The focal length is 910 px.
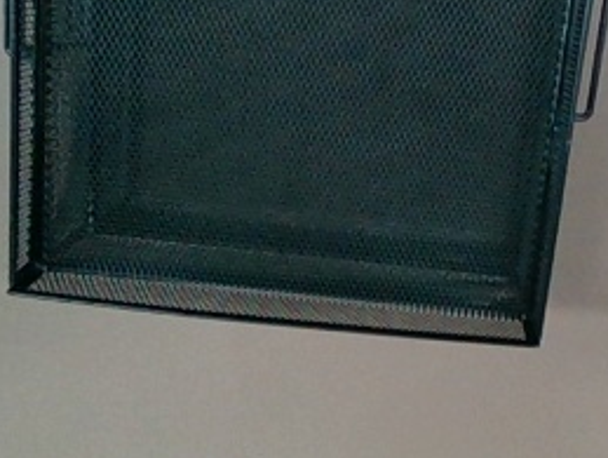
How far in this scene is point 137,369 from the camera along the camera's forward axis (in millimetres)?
618

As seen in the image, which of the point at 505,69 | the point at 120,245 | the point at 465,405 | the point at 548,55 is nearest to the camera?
the point at 548,55

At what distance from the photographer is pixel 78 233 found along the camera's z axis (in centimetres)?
50.8

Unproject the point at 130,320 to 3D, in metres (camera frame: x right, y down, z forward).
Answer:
(-0.107, 0.057, 0.610)

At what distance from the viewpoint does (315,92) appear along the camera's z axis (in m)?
0.510

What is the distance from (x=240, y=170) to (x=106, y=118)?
8.0cm

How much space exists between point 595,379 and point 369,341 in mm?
149

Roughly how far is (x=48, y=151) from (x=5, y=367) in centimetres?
22.0

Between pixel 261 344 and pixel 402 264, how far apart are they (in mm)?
143

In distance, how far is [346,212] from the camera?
54.3cm

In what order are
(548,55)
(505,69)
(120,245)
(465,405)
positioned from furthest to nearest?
(465,405) > (120,245) > (505,69) > (548,55)

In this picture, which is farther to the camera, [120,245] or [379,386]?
[379,386]

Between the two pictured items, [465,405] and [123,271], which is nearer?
[123,271]

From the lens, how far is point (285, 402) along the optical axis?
24.04 inches

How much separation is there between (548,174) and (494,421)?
228 mm

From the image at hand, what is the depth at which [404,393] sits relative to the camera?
0.597m

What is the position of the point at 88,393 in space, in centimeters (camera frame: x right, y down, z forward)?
(-13.6, 10.5, 62.7)

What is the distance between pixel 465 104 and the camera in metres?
0.484

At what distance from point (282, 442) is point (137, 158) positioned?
21.0 cm

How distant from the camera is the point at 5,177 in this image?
594 millimetres

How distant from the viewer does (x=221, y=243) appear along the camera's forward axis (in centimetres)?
55.9

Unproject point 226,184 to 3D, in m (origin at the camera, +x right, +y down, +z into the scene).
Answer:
(-0.044, -0.027, 0.555)
